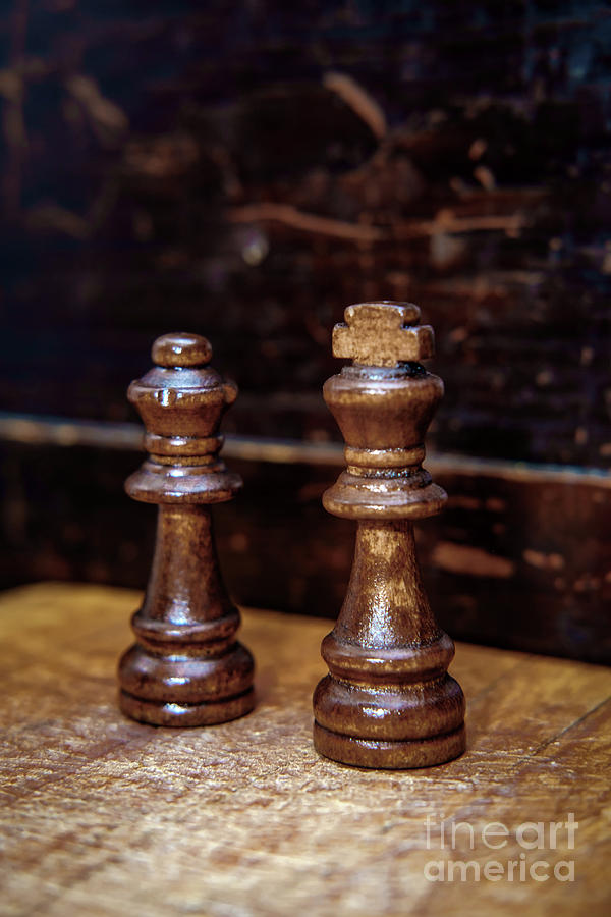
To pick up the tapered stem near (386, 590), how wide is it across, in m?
0.011m
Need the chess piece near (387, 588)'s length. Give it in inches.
2.7in
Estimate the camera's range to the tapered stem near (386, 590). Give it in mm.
239mm
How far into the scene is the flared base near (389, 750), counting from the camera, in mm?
237mm
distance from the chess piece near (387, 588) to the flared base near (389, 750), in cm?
2.4cm
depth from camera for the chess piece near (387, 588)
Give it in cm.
23.9cm
